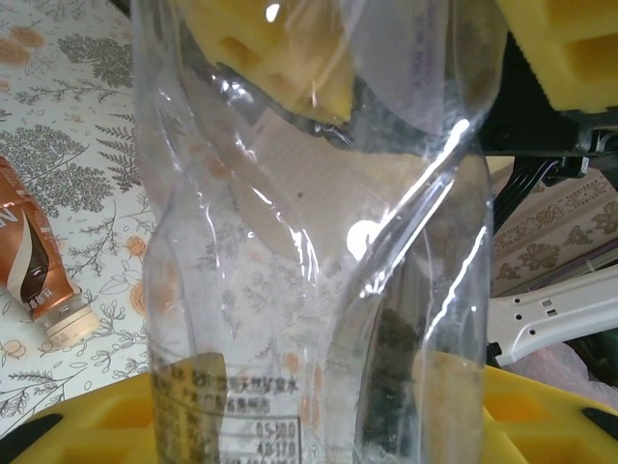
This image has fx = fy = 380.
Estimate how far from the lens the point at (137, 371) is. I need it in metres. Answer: It's 0.31 m away.
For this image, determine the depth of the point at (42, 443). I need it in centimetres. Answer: 6 cm from the camera.
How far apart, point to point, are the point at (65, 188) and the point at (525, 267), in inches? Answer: Approximately 31 in.
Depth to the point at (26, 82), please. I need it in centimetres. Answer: It's about 38 cm away.
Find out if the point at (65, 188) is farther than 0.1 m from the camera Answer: Yes.
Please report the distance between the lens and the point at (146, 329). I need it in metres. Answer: Estimated at 0.33 m.
